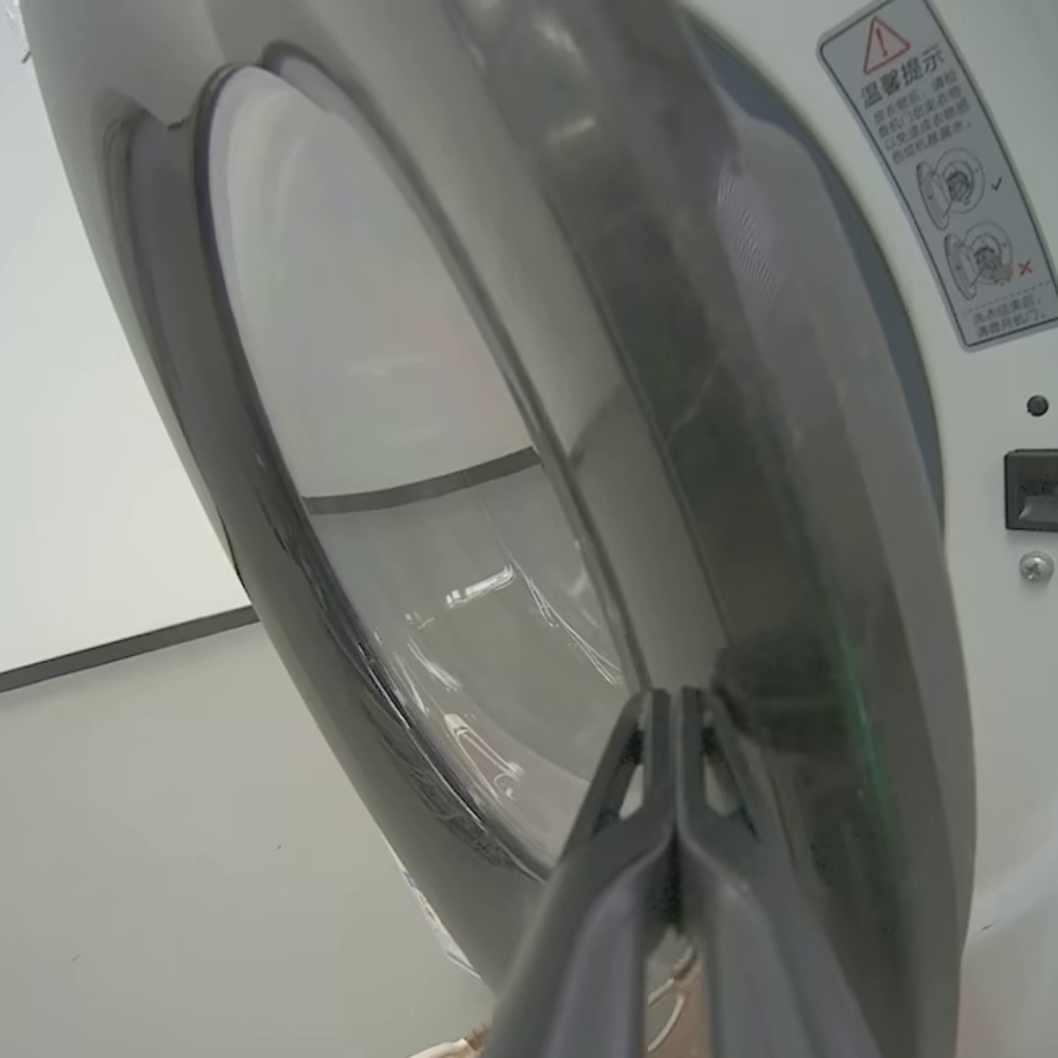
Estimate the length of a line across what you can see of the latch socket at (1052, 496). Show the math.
True size ≈ 2.2 cm
Edges: (1052, 449), (1052, 532)
Size in pixels = 532 - 449 = 83 px
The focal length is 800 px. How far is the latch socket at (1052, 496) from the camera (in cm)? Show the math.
Depth = focal length * true size / size in pixels = 800 * 2.2 / 83 = 21.2 cm
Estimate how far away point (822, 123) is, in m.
0.202
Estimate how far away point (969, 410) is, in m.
0.214
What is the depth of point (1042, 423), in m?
0.203
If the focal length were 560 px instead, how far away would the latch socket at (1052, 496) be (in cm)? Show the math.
Depth = focal length * true size / size in pixels = 560 * 2.2 / 83 = 14.8 cm
